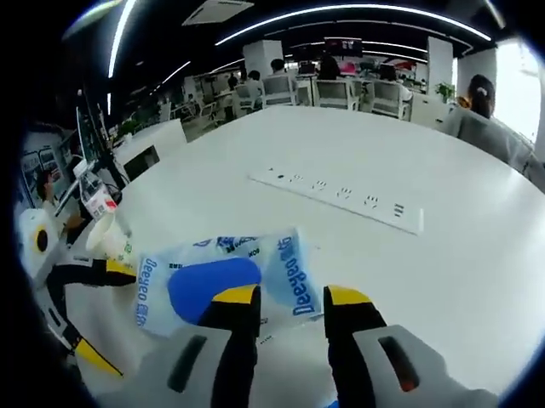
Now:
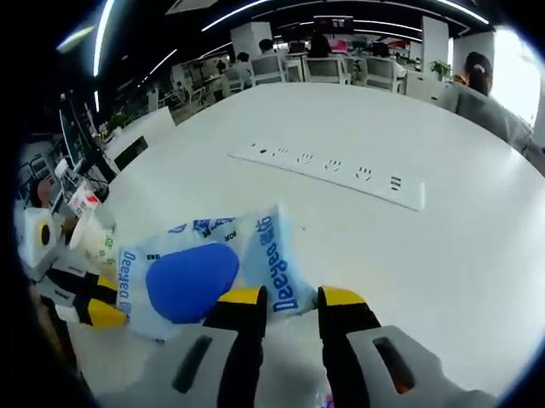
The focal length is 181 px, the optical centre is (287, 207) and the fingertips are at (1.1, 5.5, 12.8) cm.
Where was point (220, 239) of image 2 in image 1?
[243, 254]
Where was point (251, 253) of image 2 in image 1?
[273, 267]
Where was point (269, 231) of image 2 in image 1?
[289, 249]
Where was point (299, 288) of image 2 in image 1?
[316, 295]
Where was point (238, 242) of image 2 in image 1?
[260, 258]
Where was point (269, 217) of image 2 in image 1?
[289, 237]
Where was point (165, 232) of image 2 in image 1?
[189, 245]
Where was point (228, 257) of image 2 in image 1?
[251, 270]
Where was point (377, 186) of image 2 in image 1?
[382, 213]
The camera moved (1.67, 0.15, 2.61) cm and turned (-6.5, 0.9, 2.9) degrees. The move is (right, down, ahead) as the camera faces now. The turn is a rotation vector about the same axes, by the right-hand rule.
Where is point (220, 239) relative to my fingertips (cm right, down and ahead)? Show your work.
Match in image 1: (243, 254)
Lens distortion: too large to triangulate
Depth ~ 16.7 cm
Right of the camera ~ -6.7 cm
Down from the camera ~ 3.2 cm
From the fingertips = (right, down, depth) - fingertips = (-6.7, 3.2, 16.7) - (1.1, 5.5, 12.8) = (-7.8, -2.3, 3.9) cm
Would closing now pinch that exact spot? no
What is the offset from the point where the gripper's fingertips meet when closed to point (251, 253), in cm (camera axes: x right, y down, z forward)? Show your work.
Match in image 1: (273, 267)
Lens distortion: small
Without the rotation = (273, 267) rotated by (6.5, -0.9, -2.9) degrees = (273, 246)
Parallax in x = 273 - 251 = 22 px
Pixels from centre = 273 - 287 = -14 px
Depth = (focal length * move right - pixels from centre * move ahead) / parallax = (181 * 1.67 - (-14) * 2.61) / 22 = (302.27 - (-36.54)) / 22 = 338.81 / 22 = 15.4 cm
Right of the camera ~ -3.2 cm
Down from the camera ~ 4.1 cm
From the fingertips = (right, down, depth) - fingertips = (-3.2, 4.1, 15.4) - (1.1, 5.5, 12.8) = (-4.3, -1.4, 2.6) cm
Would closing now pinch that exact spot? no
